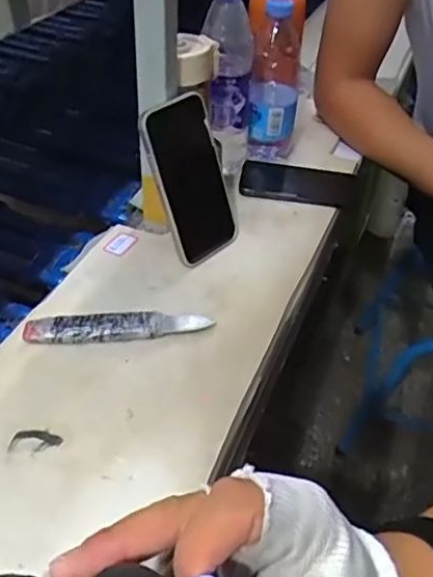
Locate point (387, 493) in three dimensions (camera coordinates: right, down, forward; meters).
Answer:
(0.367, 0.438, 1.298)

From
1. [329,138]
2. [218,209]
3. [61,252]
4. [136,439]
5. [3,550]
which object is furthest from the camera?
[329,138]

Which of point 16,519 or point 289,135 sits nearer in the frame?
point 16,519

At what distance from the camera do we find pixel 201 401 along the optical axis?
48.2 centimetres

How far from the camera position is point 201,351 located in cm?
52.4

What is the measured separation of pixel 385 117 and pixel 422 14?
0.16 metres

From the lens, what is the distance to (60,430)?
1.513 feet

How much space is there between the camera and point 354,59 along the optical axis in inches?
37.15

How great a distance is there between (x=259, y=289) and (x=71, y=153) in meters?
0.46

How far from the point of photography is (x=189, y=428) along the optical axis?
0.46 meters

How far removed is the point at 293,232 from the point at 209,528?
1.483 feet

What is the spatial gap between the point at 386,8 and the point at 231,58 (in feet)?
0.98

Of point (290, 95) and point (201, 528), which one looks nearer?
point (201, 528)

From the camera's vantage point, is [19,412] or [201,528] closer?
[201,528]

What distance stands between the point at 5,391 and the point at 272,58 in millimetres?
484

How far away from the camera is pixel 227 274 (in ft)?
1.95

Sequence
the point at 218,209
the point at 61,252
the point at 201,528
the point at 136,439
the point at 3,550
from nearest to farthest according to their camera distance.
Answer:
the point at 201,528 < the point at 3,550 < the point at 136,439 < the point at 218,209 < the point at 61,252

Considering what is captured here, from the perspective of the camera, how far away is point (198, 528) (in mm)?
234

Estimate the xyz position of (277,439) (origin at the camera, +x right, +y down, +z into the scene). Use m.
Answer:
(0.134, 0.330, 1.318)

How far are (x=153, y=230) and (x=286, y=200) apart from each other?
163 mm

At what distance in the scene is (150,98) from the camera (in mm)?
559

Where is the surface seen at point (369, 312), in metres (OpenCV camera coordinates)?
(0.382, 0.060, 1.497)

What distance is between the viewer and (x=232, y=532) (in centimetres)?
23.2
